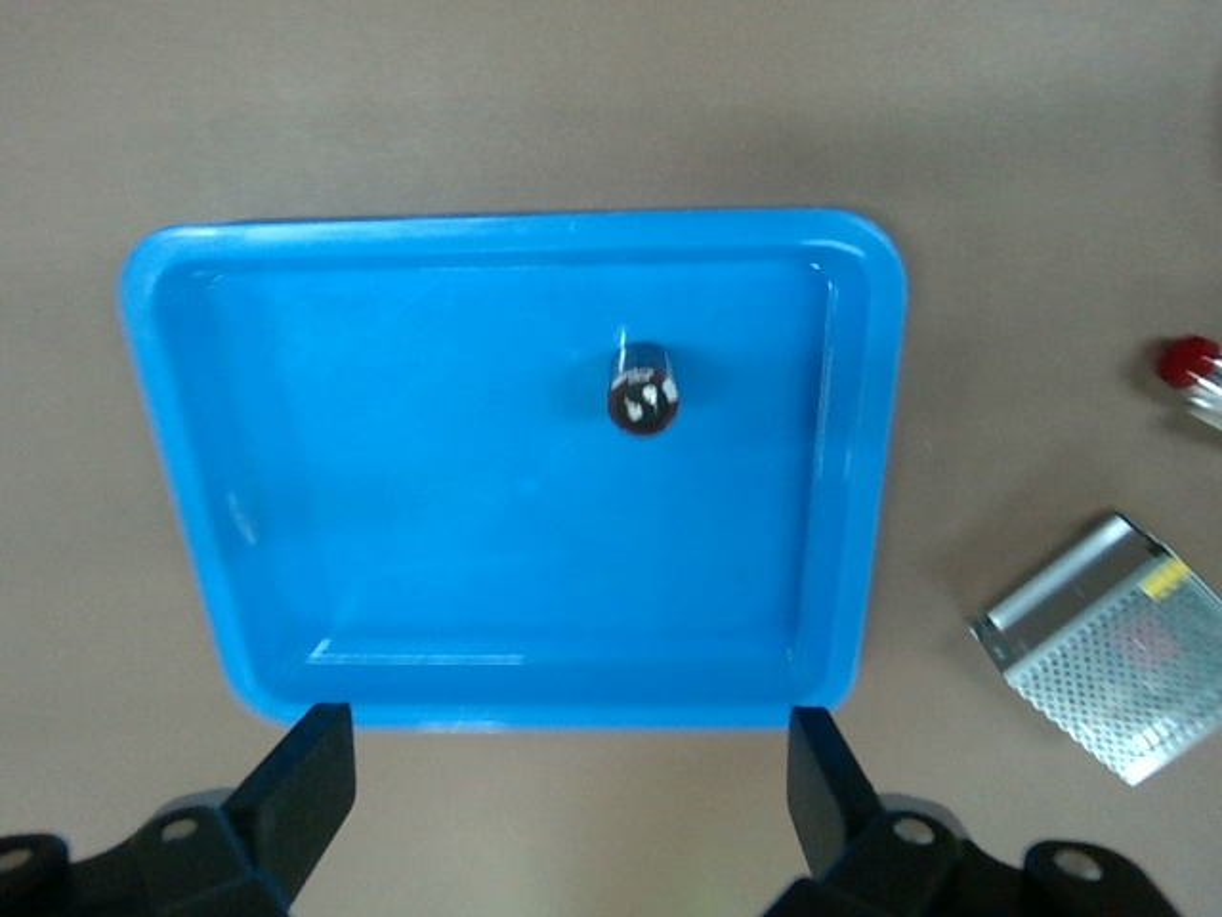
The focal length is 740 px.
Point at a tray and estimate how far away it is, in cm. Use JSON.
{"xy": [516, 228], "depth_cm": 29.8}
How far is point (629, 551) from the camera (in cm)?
38.9
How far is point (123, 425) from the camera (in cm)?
36.8
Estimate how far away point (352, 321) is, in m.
0.343
